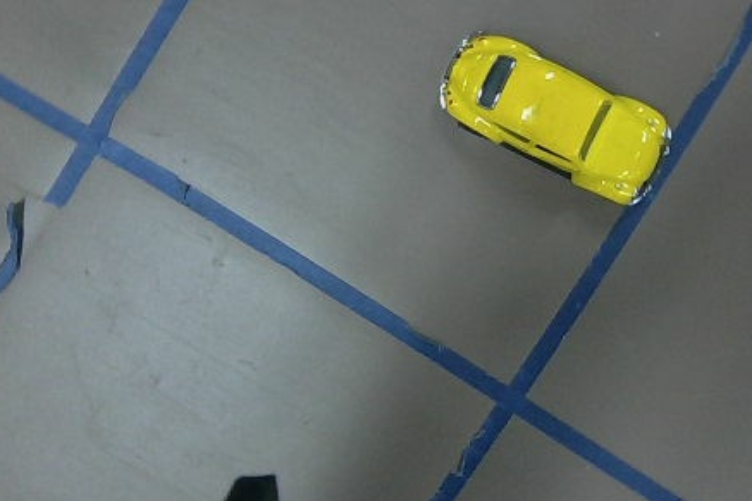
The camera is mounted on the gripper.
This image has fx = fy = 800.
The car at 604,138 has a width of 4.4 centimetres.
